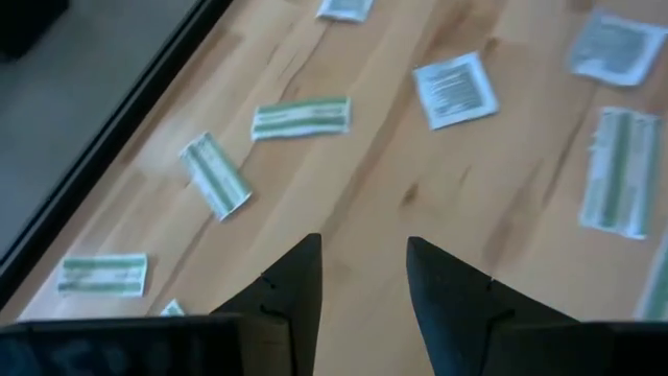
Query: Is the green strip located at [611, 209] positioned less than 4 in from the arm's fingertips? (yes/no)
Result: no
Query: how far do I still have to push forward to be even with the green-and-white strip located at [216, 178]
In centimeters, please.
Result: 18.5 cm
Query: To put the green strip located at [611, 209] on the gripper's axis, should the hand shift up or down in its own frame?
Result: down
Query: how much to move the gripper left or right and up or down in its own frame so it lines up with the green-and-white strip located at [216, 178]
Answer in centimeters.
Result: left by 11.6 cm, then down by 3.5 cm
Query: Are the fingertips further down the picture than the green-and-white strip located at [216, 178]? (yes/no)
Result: yes
